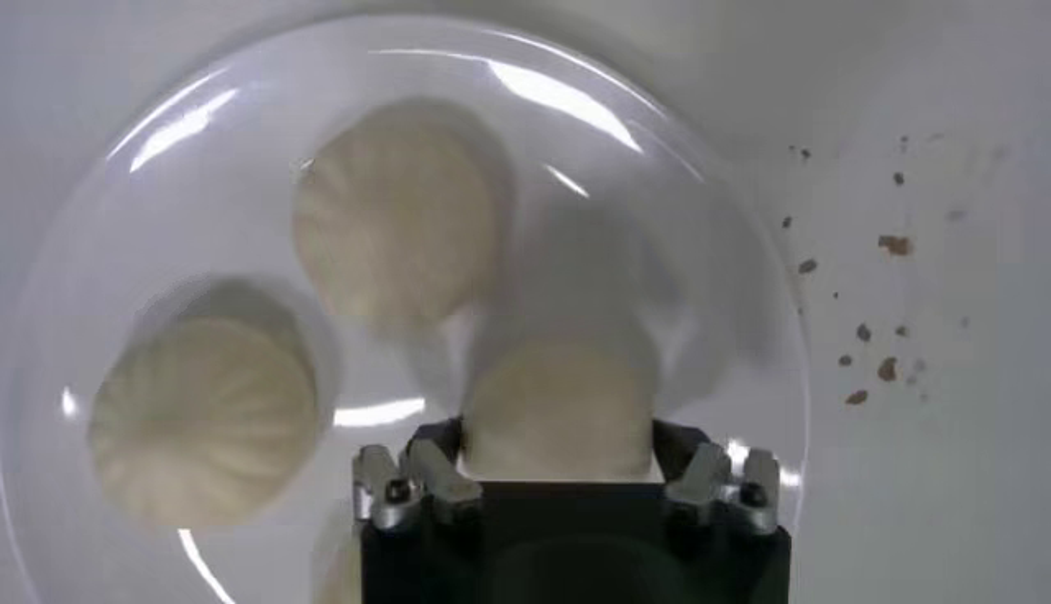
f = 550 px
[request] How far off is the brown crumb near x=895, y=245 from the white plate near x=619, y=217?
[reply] about 13 centimetres
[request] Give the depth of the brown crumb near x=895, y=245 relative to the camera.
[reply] about 24 centimetres
